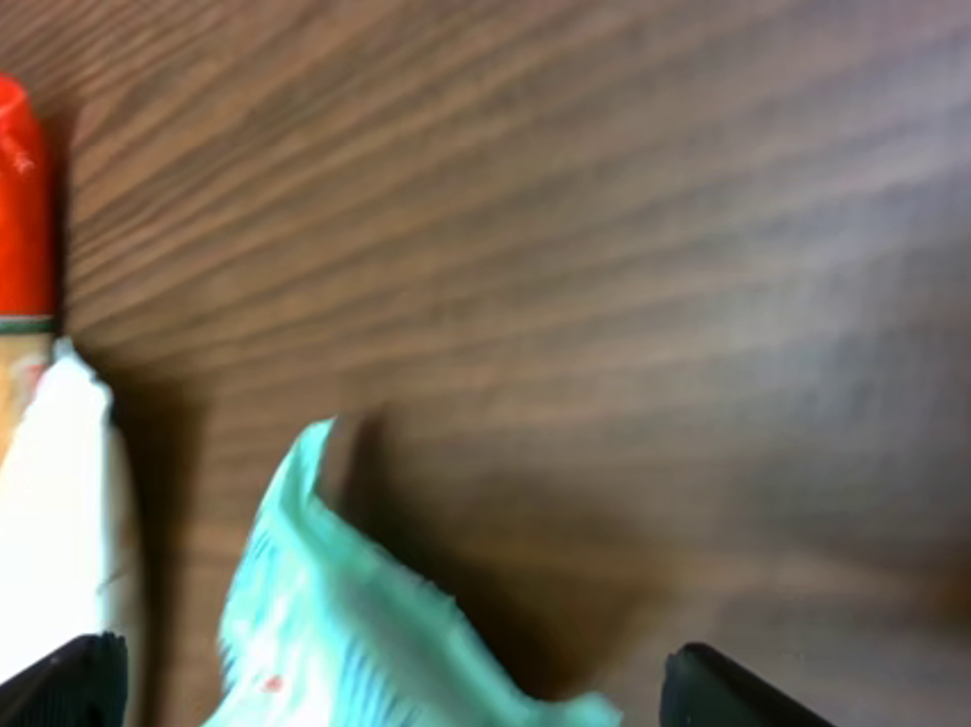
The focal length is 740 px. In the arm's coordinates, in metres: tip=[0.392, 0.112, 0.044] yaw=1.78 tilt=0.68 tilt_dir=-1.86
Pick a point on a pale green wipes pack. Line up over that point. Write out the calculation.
Pale green wipes pack: pixel (372, 725)
Where the gripper would land: (563, 565)
Gap right in the image ≈ -0.017 m
Gap up in the image ≈ -0.020 m
Image right, in the arm's axes = (cos(yaw), sin(yaw)) = (cos(1.78), sin(1.78)) = (-0.208, 0.978)
Image up, in the arm's axes = (-sin(yaw), cos(yaw)) = (-0.978, -0.208)
Move = gap right × image right + gap up × image up = -0.017 × (-0.208, 0.978) + (-0.020) × (-0.978, -0.208) = (0.023, -0.012) m
Target = tip + move = (0.392, 0.112) + (0.023, -0.012) = (0.415, 0.100) m
Distance to move = √(0.023² + (-0.012)²) = 0.026 m
Lined up before the move (within 0.02 m)? 0.026 ≥ 0.02, so no
